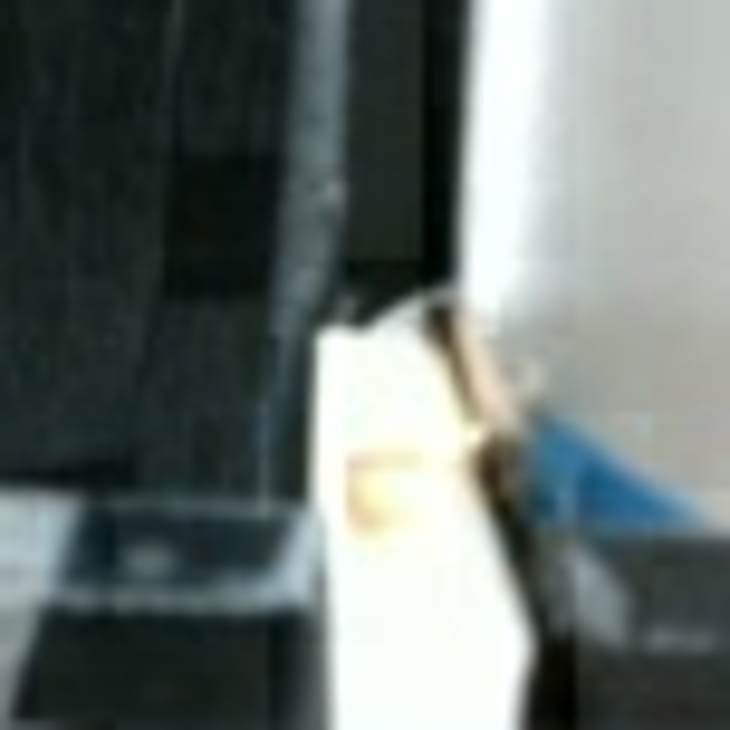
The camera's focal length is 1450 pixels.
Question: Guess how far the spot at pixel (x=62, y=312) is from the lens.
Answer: From the lens, the spot at pixel (x=62, y=312) is about 26.1 cm away.

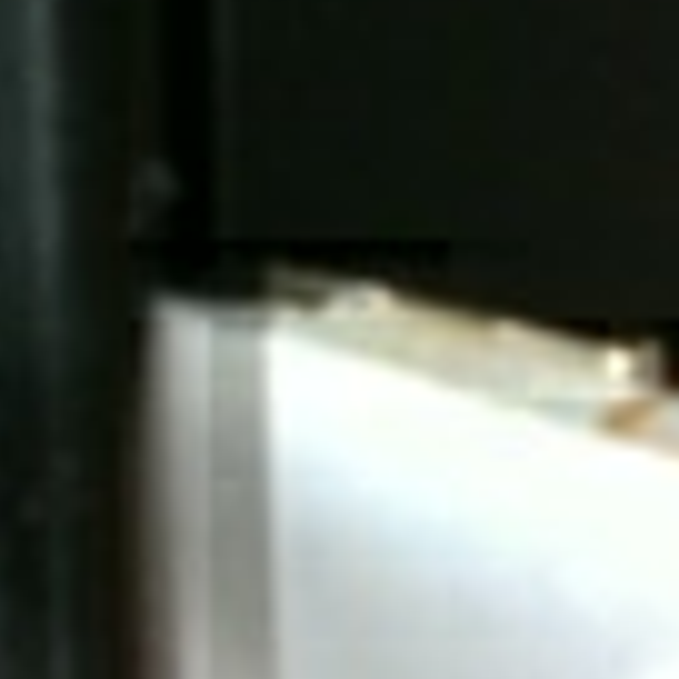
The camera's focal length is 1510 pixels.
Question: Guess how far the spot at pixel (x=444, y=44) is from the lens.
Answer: From the lens, the spot at pixel (x=444, y=44) is about 7.4 cm away.

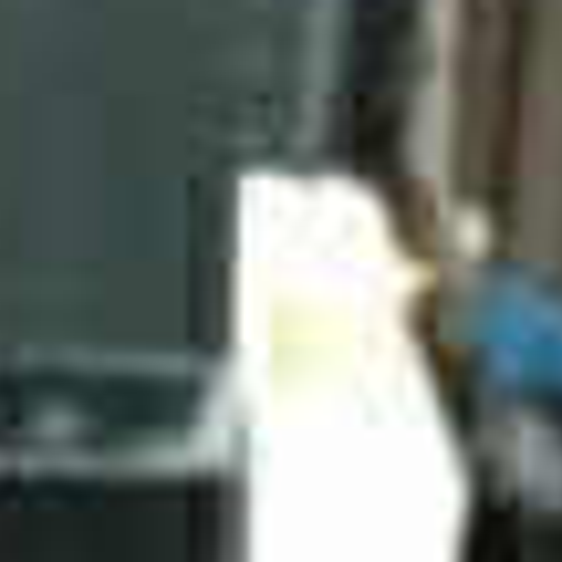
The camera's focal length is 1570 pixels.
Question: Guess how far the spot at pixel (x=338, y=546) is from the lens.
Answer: From the lens, the spot at pixel (x=338, y=546) is about 6.7 cm away.

